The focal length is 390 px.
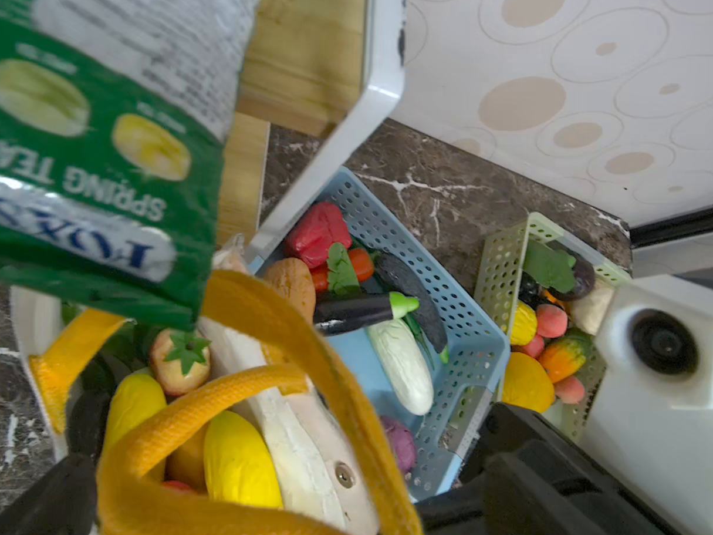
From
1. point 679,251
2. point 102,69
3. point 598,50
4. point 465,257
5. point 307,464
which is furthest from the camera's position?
point 679,251

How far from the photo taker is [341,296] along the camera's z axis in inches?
17.93

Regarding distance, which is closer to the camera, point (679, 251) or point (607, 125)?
point (607, 125)

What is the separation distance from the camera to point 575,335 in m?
0.635

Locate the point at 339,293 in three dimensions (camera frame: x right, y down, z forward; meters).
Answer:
(-0.025, 0.029, 0.464)

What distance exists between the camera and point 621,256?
828 millimetres

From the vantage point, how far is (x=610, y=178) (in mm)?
745

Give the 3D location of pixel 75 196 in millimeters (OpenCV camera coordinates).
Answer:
(-60, -14, 74)

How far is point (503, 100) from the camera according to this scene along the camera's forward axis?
0.589 metres

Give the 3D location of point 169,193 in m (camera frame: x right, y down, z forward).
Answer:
(-0.045, -0.016, 0.086)

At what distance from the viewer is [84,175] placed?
75 mm

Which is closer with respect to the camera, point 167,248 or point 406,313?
point 167,248

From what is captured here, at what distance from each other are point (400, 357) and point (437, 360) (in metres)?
0.095

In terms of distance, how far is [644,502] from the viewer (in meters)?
0.169

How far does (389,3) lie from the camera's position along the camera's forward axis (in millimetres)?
127

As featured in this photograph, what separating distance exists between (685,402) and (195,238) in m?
0.152

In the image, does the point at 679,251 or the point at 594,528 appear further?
the point at 679,251

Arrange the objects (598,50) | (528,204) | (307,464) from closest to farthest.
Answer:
(307,464)
(598,50)
(528,204)

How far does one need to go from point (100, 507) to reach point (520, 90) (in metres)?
0.619

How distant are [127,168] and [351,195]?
0.394 metres

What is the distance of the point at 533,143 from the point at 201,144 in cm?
67.1

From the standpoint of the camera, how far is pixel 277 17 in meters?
0.136

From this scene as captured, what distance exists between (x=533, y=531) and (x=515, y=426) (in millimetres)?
112
